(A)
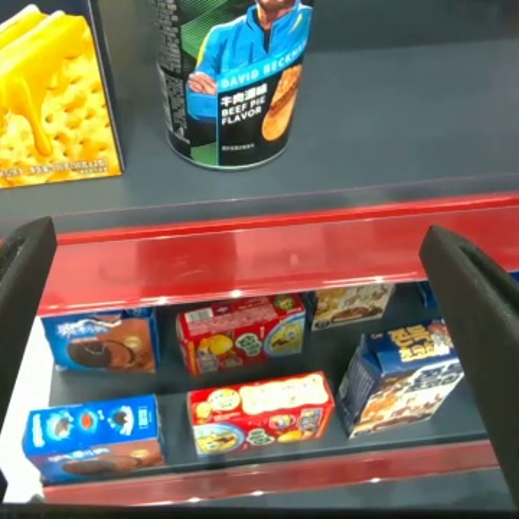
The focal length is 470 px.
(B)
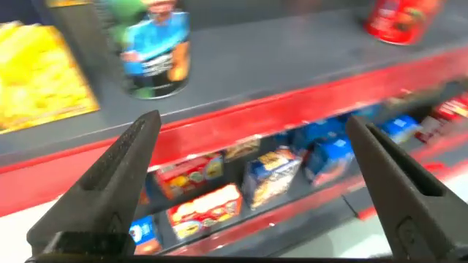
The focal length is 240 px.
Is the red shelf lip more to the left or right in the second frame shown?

left

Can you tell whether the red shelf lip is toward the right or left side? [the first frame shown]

right

